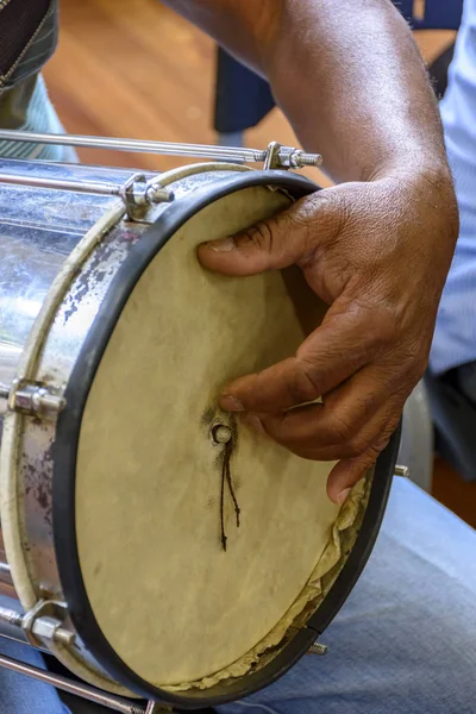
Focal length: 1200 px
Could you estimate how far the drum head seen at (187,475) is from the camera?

0.587 meters

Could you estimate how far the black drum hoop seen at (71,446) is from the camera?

0.497 meters

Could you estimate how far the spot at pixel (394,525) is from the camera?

0.833 meters

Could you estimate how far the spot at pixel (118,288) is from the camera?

0.509 meters

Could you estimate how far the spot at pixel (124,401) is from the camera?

0.531 meters

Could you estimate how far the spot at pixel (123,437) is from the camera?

0.535 meters

